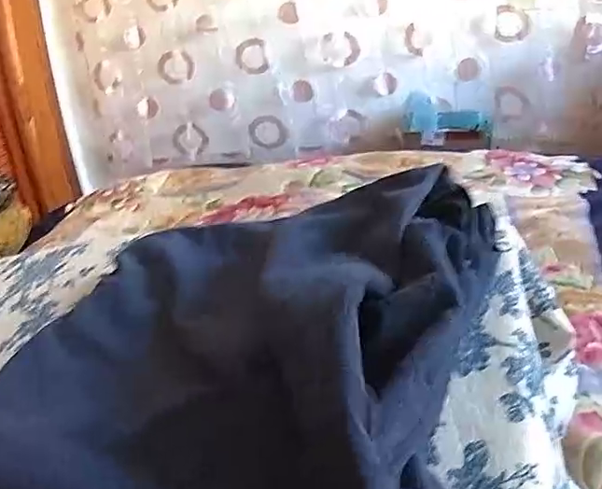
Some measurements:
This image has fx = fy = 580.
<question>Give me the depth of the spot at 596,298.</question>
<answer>0.77 meters</answer>
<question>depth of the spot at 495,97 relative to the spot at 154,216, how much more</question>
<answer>0.58 meters</answer>
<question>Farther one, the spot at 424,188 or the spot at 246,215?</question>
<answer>The spot at 246,215</answer>
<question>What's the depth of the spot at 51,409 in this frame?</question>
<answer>0.25 meters</answer>
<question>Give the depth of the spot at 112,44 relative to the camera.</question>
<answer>2.18 meters</answer>
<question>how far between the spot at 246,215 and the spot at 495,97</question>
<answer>1.13 meters</answer>
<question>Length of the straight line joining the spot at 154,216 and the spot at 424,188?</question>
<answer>1.13 meters</answer>
